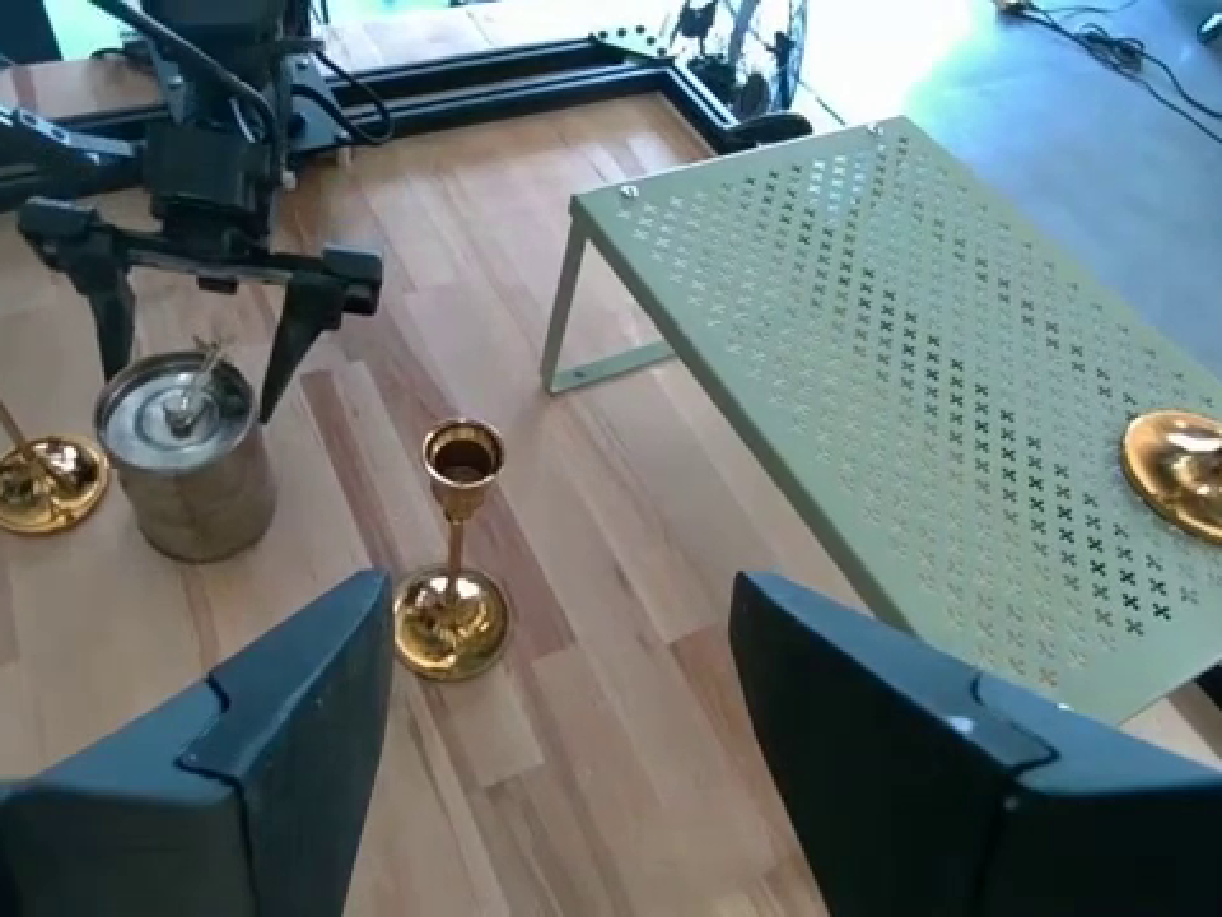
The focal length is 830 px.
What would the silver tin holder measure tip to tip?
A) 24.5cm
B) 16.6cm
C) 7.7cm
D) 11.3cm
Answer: D
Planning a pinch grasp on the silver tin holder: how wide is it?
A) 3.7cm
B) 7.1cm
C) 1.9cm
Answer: B
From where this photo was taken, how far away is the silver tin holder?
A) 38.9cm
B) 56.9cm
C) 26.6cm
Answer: A
